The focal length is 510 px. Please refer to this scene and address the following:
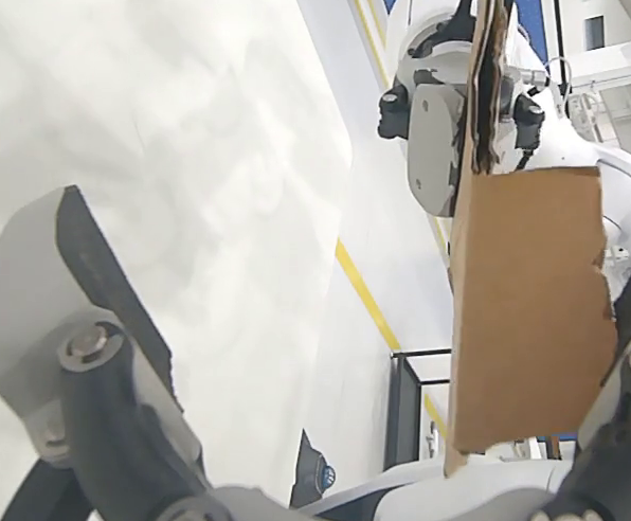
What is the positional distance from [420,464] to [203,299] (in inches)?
15.97

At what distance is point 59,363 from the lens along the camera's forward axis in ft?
0.27

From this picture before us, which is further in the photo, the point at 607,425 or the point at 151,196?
the point at 151,196

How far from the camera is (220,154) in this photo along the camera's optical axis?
0.40 metres

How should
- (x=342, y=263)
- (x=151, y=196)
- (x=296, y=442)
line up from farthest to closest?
(x=342, y=263) → (x=296, y=442) → (x=151, y=196)

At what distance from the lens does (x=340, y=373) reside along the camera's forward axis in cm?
205.5

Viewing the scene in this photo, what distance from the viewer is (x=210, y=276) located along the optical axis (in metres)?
0.38

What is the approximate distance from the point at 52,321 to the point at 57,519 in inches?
1.15

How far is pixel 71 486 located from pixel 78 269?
0.111ft

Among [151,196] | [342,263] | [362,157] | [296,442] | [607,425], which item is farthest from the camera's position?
[362,157]

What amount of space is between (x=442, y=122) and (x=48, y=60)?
0.20 m

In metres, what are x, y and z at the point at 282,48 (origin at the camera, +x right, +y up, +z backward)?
(-0.036, 0.222, -0.521)

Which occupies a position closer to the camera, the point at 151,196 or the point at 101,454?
the point at 101,454

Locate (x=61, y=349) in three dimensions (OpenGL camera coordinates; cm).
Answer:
(-3.8, -1.3, -8.4)

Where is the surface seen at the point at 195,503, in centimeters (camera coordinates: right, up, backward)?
(-1.5, -3.0, -6.8)

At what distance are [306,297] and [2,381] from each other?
17.58 inches

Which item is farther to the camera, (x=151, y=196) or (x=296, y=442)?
(x=296, y=442)

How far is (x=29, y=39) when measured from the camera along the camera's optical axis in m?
0.25

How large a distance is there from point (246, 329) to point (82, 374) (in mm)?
342

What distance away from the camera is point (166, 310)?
1.092ft

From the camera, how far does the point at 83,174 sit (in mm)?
281

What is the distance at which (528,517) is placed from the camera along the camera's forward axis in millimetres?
62

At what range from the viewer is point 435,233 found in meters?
3.93
